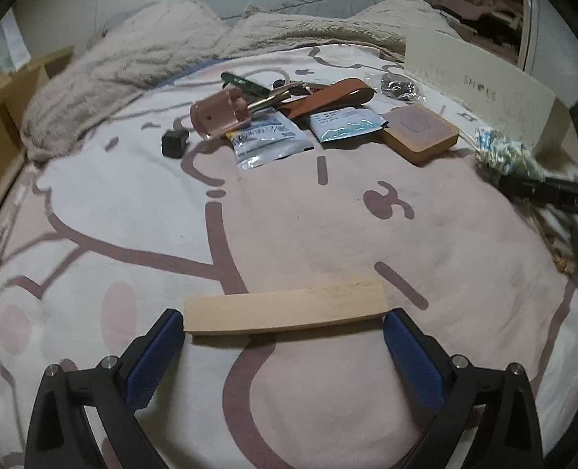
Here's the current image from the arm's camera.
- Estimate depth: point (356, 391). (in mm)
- 85 millimeters
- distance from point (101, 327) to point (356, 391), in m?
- 0.141 meters
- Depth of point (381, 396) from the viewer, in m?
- 0.082 meters
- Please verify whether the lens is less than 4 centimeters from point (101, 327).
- no
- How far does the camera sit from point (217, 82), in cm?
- 33.2 centimeters
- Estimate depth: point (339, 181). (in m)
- 0.168 meters
